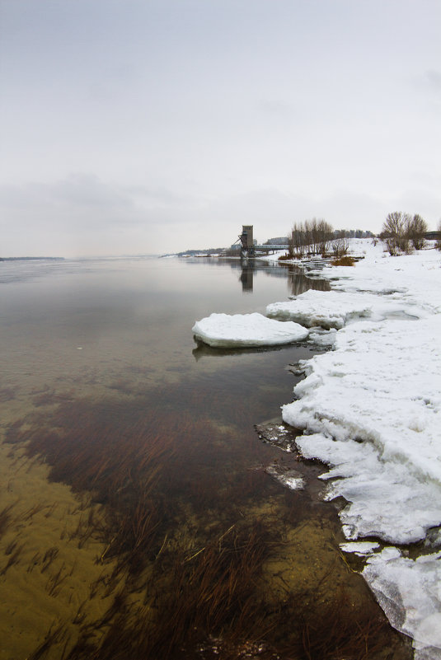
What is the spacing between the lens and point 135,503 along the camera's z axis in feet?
12.3

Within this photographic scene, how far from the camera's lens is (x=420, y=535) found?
3.05 meters

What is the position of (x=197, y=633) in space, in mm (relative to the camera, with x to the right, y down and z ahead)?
(-179, 2355, 2438)

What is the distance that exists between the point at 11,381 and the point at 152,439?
15.0 feet

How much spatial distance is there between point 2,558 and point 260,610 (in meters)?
2.50

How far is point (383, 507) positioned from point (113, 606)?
282 cm

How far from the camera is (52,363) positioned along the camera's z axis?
8727 mm

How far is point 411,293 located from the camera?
1894 centimetres

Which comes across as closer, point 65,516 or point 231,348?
point 65,516

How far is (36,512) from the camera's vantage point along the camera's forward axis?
3.59 m

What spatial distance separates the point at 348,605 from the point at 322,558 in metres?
0.44

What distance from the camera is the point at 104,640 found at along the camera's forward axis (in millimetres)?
2391

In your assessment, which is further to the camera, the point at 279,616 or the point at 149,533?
the point at 149,533

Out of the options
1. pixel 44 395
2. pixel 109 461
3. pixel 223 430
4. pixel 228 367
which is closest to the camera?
pixel 109 461

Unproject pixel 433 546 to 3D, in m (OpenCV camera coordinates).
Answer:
(2.01, 2.04, 2.96)

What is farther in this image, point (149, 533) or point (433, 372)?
point (433, 372)

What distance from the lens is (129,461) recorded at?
4.54m

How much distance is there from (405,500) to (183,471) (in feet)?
8.76

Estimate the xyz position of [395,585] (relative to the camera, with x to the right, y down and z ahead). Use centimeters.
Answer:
(150, 219, 269)

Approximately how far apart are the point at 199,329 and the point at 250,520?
7.86 m

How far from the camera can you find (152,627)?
2467 mm

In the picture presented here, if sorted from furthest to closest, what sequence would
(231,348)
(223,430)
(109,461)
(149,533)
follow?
(231,348) > (223,430) > (109,461) > (149,533)

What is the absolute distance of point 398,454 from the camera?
385cm
